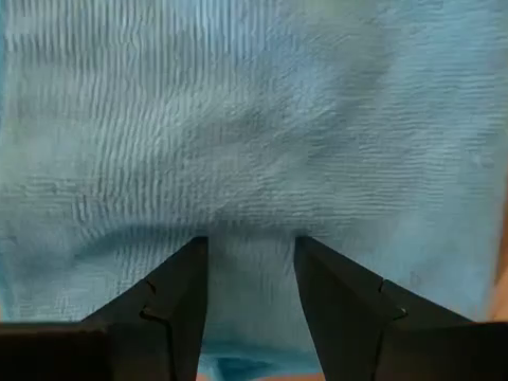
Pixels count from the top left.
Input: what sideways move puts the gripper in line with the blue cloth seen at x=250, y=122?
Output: left 3 mm
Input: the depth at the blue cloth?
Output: roughly 103 mm
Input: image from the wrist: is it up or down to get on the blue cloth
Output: up
